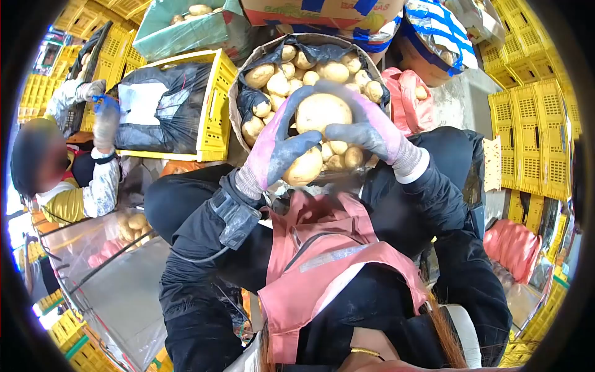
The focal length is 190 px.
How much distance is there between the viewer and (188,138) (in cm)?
56.8

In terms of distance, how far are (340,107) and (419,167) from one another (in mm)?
151

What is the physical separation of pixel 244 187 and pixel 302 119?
12.9 centimetres

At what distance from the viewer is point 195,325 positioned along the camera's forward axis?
17.1cm

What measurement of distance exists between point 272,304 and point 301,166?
21.2 centimetres

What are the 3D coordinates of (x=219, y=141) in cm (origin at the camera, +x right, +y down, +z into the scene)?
(-30.7, -16.0, 68.6)

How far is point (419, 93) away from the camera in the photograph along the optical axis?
1.990ft

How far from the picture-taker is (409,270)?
22.1cm

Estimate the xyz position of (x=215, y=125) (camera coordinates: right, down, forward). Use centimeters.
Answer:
(-30.9, -21.4, 64.0)

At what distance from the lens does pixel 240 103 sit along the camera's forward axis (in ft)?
1.742

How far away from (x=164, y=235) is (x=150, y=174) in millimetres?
719

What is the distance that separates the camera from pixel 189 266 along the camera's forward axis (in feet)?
0.823

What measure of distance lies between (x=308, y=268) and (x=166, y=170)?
2.344 feet

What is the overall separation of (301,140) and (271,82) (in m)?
0.360

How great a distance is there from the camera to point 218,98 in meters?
0.606

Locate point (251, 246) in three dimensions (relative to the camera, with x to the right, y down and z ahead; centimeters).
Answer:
(-10.0, 13.7, 38.5)

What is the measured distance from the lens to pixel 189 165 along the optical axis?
663 millimetres

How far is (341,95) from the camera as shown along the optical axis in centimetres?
26.0
